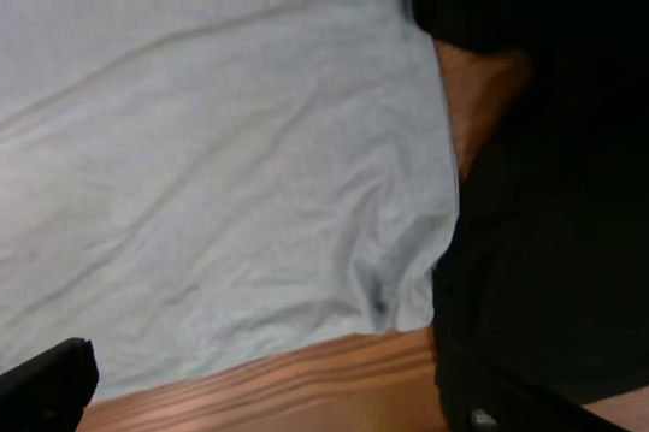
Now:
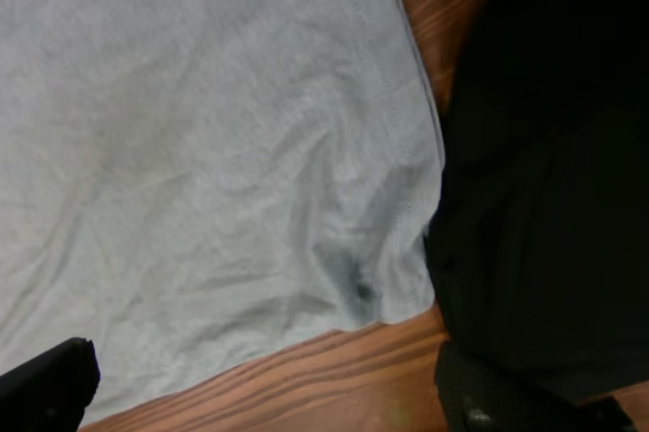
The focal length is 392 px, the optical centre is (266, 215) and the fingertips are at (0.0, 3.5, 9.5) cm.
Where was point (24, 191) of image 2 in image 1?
[130, 182]
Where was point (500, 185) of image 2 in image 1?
[493, 239]
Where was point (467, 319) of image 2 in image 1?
[454, 338]
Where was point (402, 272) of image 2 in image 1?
[415, 292]
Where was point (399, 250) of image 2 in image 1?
[415, 275]
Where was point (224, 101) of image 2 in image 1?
[313, 146]
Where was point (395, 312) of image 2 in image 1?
[405, 321]
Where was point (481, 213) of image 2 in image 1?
[477, 256]
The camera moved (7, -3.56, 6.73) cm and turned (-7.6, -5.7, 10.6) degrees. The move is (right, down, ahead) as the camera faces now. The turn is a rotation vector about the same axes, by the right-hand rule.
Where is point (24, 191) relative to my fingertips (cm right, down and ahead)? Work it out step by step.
In image 1: (130, 182)
Lens distortion: small
Without the rotation = (130, 182) rotated by (7.6, 5.7, -10.6) degrees = (162, 153)
Parallax in x = 162 - 24 = 138 px
Pixels from centre = 162 - 266 = -104 px
Depth = (focal length * move right - pixels from centre * move ahead) / parallax = (392 * 7 - (-104) * 6.73) / 138 = (2744 - (-699.92)) / 138 = 3443.92 / 138 = 25.0 cm
Right of the camera = (x - centre x) * depth / focal length = (24 - 266) * 25.0 / 392 = -15.4 cm
Down from the camera = (y - centre y) * depth / focal length = (191 - 215) * 25.0 / 392 = -1.5 cm
Offset = (right, down, depth) - fingertips = (-15.4, -1.5, 25.0) - (0.0, 3.5, 9.5) = (-15.4, -5.0, 15.5) cm
Between the fingers? no
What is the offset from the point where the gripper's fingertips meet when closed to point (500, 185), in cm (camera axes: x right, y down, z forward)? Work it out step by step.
In image 1: (493, 239)
Lens distortion: small
Without the rotation = (493, 239) rotated by (7.6, 5.7, -10.6) degrees = (546, 138)
Parallax in y = 138 - 185 = -47 px
Pixels from centre = 138 - 215 = -77 px
Depth = (focal length * move down - pixels from centre * move ahead) / parallax = (392 * (-3.56) - (-77) * 6.73) / (-47) = (-1395.52 - (-518.21)) / (-47) = -877.31 / (-47) = 18.7 cm
Right of the camera = (x - centre x) * depth / focal length = (500 - 266) * 18.7 / 392 = 11.2 cm
Down from the camera = (y - centre y) * depth / focal length = (185 - 215) * 18.7 / 392 = -1.4 cm
Offset = (right, down, depth) - fingertips = (11.2, -1.4, 18.7) - (0.0, 3.5, 9.5) = (11.2, -4.9, 9.2) cm
Between the fingers? no
